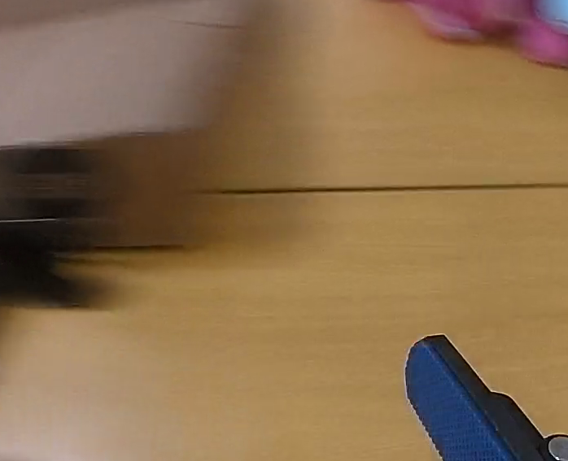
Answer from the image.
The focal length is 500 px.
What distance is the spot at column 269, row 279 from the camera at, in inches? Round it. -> 9 inches
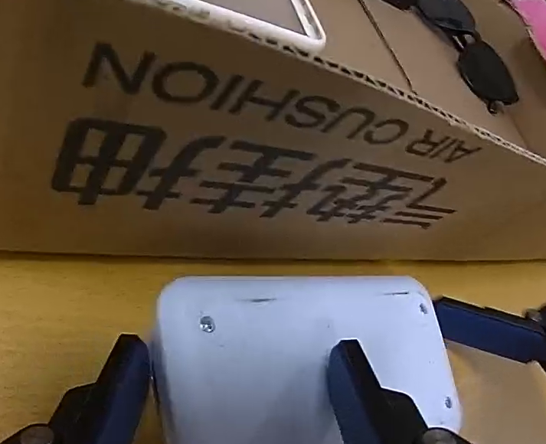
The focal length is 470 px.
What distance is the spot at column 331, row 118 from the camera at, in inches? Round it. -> 4 inches
